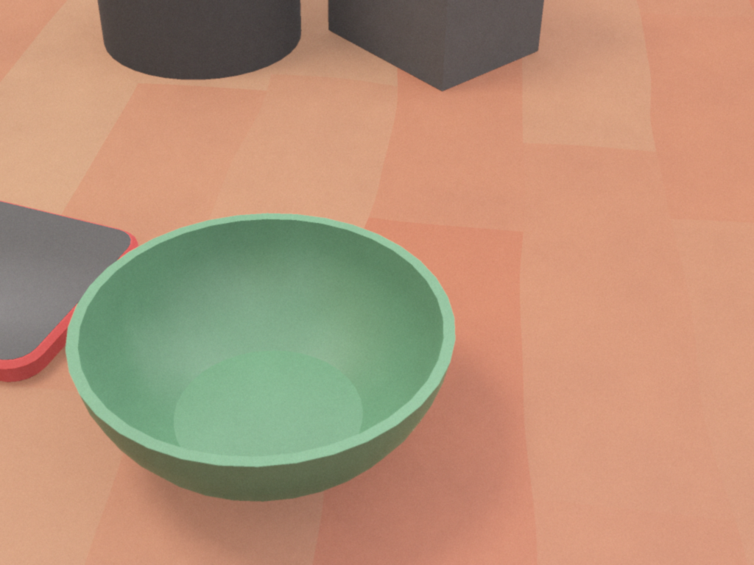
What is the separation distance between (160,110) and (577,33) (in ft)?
0.635

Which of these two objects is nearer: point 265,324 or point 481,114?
point 265,324

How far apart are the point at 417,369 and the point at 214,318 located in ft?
0.214

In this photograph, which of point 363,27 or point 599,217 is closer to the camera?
point 599,217

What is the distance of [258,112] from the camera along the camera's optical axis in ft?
1.444

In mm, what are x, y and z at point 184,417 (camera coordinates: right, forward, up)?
(-53, 300, -37)

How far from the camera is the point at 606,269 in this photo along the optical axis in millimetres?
363

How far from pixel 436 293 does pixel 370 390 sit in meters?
0.035

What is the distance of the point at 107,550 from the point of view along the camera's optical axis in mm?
270

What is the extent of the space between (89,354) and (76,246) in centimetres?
8.1

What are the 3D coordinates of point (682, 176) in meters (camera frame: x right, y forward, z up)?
(0.113, 0.408, 0.039)

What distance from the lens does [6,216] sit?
366mm

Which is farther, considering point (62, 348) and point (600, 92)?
point (600, 92)

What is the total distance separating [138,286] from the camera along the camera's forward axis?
30.6 centimetres

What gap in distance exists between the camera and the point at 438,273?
0.360 m

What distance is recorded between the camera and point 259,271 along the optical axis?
0.324 meters

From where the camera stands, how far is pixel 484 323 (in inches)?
13.39
